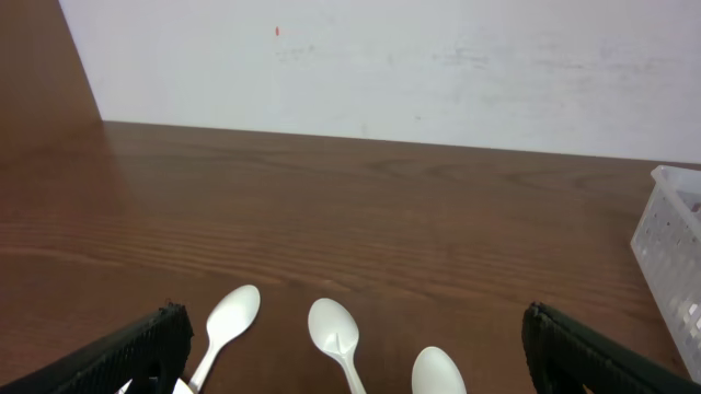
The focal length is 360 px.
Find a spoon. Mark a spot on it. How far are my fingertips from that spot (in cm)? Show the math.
Where the fingertips would meet: pixel (349, 323), depth ≈ 9.5 cm
Spoon: pixel (334, 333), depth ≈ 27.7 cm
Forward = object depth - fingertip depth = 27.7 - 9.5 = 18.2 cm
Right of the fingertips ≈ -1.3 cm
Down from the fingertips ≈ 7.2 cm
Total distance = √(forward² + right² + down²) = √(18.2² + (-1.3)² + 7.2²) = 19.6 cm
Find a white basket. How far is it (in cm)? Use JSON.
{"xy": [665, 242], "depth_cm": 31.7}
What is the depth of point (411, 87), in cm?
55.6
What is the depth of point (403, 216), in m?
0.424
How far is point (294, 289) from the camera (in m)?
0.321
